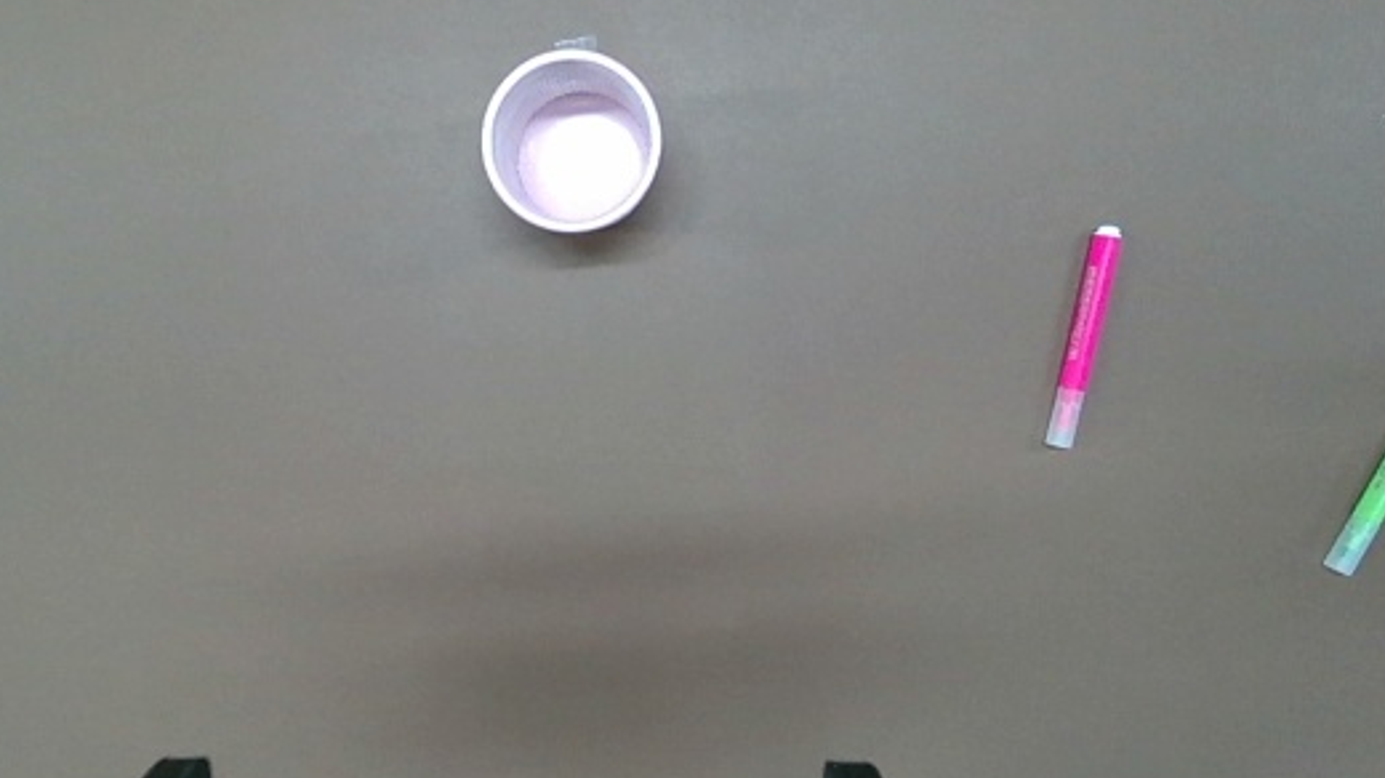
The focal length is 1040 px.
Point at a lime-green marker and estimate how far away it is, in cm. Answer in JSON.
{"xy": [1381, 491], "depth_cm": 60.1}
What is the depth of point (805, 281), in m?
0.61
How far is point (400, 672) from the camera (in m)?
0.65
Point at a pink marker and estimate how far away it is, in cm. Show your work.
Location: (1106, 238)
Edge pixels: (1059, 445), (1110, 227)
Size in pixels = sqrt((1110 - 1059)^2 + (445 - 227)^2) = 224 px
True size ≈ 12.9 cm
Distance from the camera = focal length * true size / size in pixels = 1040 * 12.9 / 224 = 59.9 cm
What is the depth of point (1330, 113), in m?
0.58
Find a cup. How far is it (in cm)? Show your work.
Location: (568, 123)
Edge pixels: (508, 77), (634, 203)
Size in pixels = sqrt((634 - 508)^2 + (203 - 77)^2) = 178 px
True size ≈ 10.0 cm
Distance from the camera = focal length * true size / size in pixels = 1040 * 10.0 / 178 = 58.4 cm
